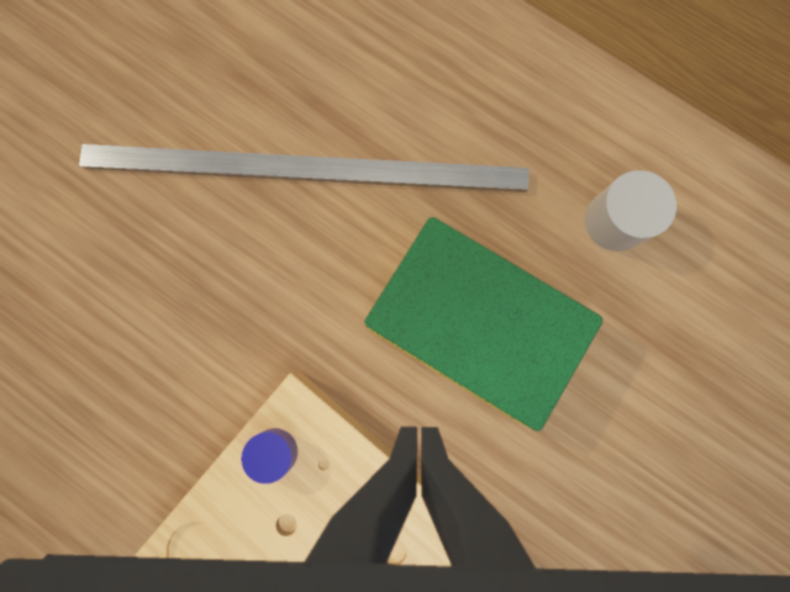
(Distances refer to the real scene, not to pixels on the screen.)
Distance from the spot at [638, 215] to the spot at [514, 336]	8.4cm
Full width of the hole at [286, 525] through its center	1.0cm
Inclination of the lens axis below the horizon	82 degrees
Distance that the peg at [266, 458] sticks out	1.5cm
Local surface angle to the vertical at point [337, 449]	90 degrees
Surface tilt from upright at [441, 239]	90 degrees
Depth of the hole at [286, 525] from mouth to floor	0.7cm
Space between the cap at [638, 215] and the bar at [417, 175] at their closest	3.3cm
